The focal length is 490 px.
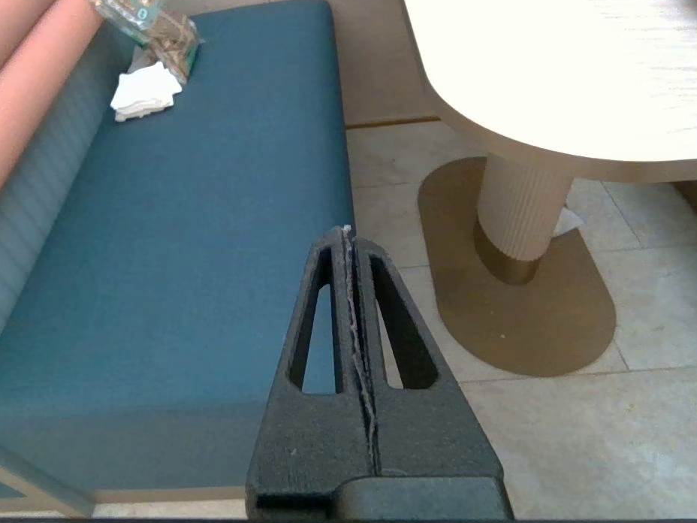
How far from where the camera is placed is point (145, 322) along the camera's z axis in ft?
2.072

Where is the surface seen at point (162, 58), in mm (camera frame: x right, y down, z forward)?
(-410, -446, 1042)

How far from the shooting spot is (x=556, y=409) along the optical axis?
102.1cm

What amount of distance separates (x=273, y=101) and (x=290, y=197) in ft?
0.977

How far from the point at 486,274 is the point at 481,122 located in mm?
886

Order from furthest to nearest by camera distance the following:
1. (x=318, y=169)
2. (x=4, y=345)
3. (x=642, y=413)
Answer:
(x=642, y=413), (x=318, y=169), (x=4, y=345)

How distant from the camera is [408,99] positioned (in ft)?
5.272

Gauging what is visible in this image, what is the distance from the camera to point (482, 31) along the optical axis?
51.7 cm

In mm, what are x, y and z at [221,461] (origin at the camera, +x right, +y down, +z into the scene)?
(-187, 291, 697)

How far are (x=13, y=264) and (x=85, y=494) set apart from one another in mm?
411

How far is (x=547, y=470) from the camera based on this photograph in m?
0.948

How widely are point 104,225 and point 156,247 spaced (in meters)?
0.122

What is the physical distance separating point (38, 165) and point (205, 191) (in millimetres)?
282

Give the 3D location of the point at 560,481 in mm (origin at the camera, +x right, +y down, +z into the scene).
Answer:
(385, 403, 934)

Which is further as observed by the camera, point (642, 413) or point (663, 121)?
point (642, 413)

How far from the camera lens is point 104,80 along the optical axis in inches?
39.55

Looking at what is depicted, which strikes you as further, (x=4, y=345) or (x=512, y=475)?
(x=512, y=475)

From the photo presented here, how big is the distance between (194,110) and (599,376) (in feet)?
3.288

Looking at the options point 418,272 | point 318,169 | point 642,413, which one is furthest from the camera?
point 418,272

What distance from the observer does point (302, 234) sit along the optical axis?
0.723m

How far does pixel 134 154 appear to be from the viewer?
89.5 centimetres

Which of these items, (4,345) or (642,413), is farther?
(642,413)

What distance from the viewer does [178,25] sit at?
1081 millimetres
